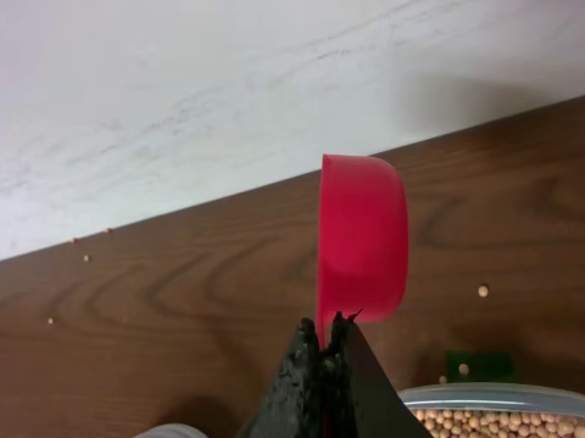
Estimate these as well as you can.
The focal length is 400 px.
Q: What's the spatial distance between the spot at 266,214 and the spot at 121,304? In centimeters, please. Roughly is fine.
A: 23 centimeters
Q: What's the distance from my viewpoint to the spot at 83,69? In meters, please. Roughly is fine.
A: 0.29 meters
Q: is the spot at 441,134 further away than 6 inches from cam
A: yes
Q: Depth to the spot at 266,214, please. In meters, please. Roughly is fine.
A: 0.44 meters
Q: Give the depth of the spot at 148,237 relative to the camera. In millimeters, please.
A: 523 millimeters
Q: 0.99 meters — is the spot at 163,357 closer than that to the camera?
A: yes
